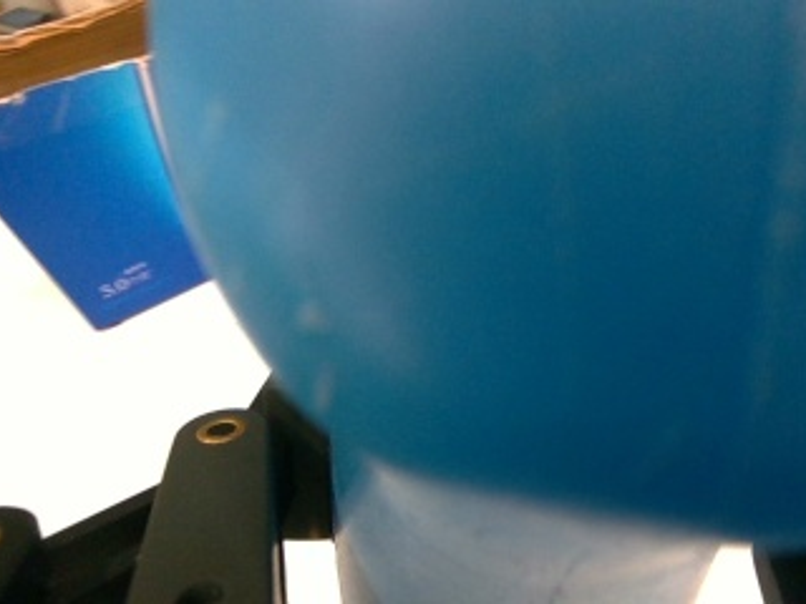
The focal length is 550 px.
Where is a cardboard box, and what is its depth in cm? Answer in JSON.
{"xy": [34, 106], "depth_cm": 28.2}
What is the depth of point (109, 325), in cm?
38.7
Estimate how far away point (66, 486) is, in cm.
31.2
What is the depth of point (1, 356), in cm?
38.1
